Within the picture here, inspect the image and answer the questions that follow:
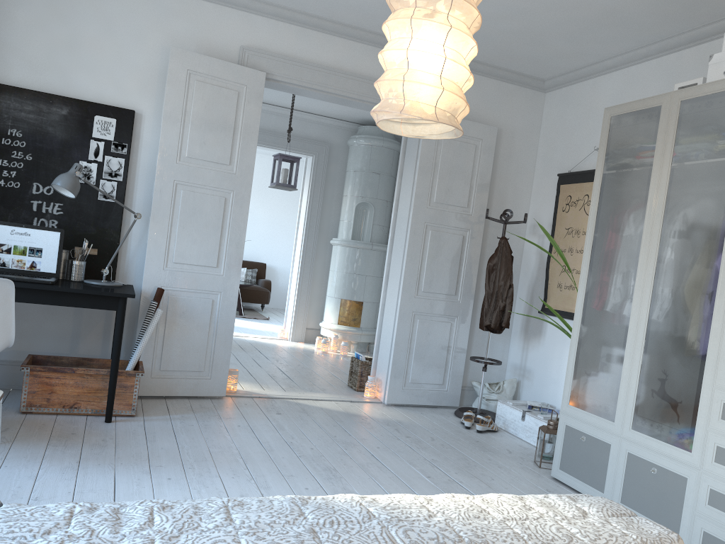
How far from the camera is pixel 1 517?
1.10 metres

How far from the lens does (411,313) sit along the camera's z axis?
5.00 metres

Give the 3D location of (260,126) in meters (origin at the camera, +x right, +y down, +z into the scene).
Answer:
(-1.22, -1.89, 7.54)

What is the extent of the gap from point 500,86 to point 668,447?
3.31 metres

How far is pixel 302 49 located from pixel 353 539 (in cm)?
409

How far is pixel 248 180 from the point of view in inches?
175

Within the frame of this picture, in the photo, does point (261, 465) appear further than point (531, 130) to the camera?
No

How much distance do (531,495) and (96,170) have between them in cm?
354

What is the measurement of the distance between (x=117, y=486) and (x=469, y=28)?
234 centimetres

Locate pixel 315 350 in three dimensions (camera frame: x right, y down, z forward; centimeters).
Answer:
(-55, 79, 732)

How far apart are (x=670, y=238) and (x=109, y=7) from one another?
4644 millimetres

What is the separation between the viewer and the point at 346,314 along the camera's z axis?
7.52m

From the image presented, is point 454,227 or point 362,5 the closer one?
point 362,5

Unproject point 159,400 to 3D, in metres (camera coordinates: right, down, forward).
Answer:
(-1.38, 0.79, 4.26)

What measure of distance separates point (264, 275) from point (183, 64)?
24.5ft

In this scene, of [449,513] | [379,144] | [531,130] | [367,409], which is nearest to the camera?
[449,513]

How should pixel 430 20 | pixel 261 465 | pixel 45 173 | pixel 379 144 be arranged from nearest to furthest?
pixel 430 20, pixel 261 465, pixel 45 173, pixel 379 144

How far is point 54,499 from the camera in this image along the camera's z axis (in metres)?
2.55

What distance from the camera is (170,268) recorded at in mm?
4244

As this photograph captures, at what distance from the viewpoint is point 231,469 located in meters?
3.15

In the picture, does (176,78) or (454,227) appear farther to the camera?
(454,227)

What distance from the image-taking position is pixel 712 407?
278 centimetres

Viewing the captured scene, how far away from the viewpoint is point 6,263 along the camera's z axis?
3.68m
